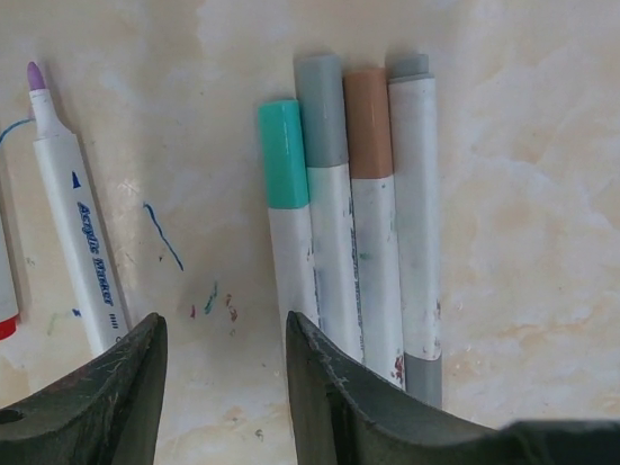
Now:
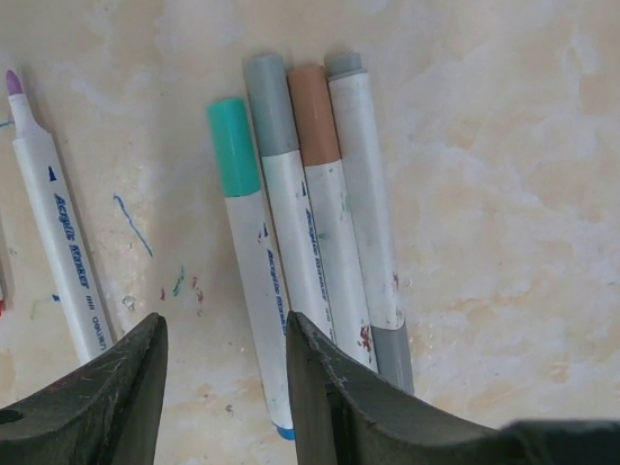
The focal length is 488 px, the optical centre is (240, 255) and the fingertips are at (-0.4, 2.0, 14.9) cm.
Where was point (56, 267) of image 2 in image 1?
[78, 280]
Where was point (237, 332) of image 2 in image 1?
[271, 354]
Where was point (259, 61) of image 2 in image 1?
[315, 61]
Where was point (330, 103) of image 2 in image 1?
[388, 109]
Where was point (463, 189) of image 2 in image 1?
[525, 207]
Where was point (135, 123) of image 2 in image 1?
[171, 124]
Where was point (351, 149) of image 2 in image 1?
[406, 161]
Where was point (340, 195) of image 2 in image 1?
[389, 213]
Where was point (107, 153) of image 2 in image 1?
[138, 157]
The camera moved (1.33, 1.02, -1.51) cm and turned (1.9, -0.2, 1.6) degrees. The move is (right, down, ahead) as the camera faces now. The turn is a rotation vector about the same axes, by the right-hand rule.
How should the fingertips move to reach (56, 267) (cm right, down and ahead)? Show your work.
Same point in image 1: (78, 280)
Lens distortion: small
Corrected for the turn = (78, 280) rotated by (-1.9, 0.2, -1.6) degrees = (80, 301)
Parallax in y = 301 - 267 = 34 px
Pixels from centre = 301 - 255 = 46 px
Depth = (focal length * move down - pixels from centre * move ahead) / parallax = (488 * 1.02 - 46 * (-1.51)) / 34 = (497.76 - (-69.46)) / 34 = 567.22 / 34 = 16.7 cm
Right of the camera = (x - centre x) * depth / focal length = (56 - 240) * 16.7 / 488 = -6.3 cm
Down from the camera = (y - centre y) * depth / focal length = (267 - 255) * 16.7 / 488 = 0.4 cm
From the fingertips = (right, down, depth) - fingertips = (-6.3, 0.4, 16.7) - (-0.4, 2.0, 14.9) = (-5.9, -1.6, 1.8) cm
Would closing now pinch that exact spot? no
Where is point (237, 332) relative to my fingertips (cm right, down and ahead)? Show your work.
Same point in image 1: (271, 354)
Lens distortion: small
Corrected for the turn = (271, 354) rotated by (-1.9, 0.2, -1.6) degrees = (276, 370)
Parallax in x = 276 - 237 = 39 px
Pixels from centre = 276 - 240 = 36 px
Depth = (focal length * move right - pixels from centre * move ahead) / parallax = (488 * 1.33 - 36 * (-1.51)) / 39 = (649.04 - (-54.36)) / 39 = 703.4 / 39 = 18.0 cm
Right of the camera = (x - centre x) * depth / focal length = (237 - 240) * 18.0 / 488 = -0.1 cm
Down from the camera = (y - centre y) * depth / focal length = (332 - 255) * 18.0 / 488 = 2.8 cm
From the fingertips = (right, down, depth) - fingertips = (-0.1, 2.8, 18.0) - (-0.4, 2.0, 14.9) = (0.3, 0.8, 3.1) cm
Would closing now pinch that exact spot? no
